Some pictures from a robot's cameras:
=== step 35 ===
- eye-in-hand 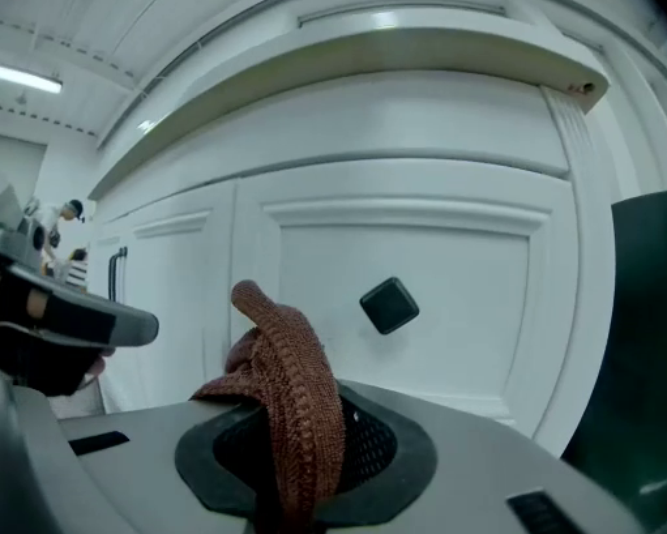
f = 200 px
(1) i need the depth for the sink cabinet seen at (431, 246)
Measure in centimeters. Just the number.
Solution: 13
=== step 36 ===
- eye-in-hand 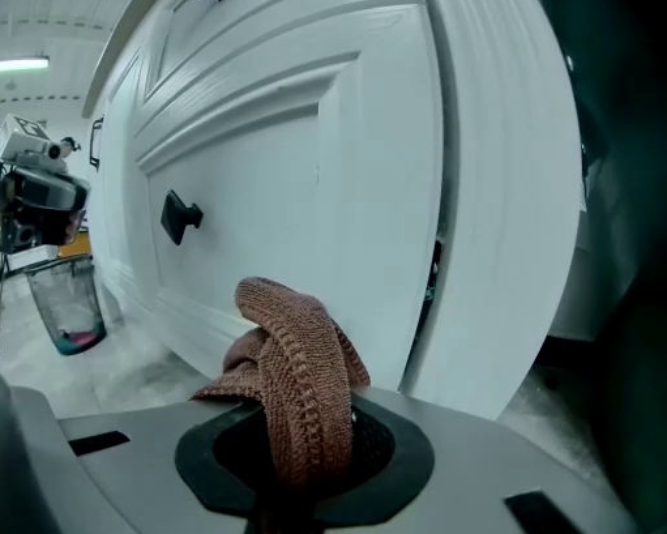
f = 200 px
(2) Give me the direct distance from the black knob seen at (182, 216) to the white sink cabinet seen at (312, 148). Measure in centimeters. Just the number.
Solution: 10
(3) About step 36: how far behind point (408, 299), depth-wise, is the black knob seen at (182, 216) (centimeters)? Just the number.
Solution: 3
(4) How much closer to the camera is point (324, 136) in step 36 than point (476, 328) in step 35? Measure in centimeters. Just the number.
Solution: 4
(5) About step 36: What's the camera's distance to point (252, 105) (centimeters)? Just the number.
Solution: 8
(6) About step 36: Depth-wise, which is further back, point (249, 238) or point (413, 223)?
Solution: point (249, 238)
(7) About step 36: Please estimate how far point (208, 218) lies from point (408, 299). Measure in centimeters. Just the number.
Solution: 13
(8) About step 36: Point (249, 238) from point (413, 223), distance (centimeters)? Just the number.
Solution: 8
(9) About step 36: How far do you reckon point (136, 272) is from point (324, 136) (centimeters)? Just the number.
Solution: 30
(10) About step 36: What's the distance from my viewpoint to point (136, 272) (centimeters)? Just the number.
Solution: 19
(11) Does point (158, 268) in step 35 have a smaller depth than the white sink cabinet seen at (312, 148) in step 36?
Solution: No
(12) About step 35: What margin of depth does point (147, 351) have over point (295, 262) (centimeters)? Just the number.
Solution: 5
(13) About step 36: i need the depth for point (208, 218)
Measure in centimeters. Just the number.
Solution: 12
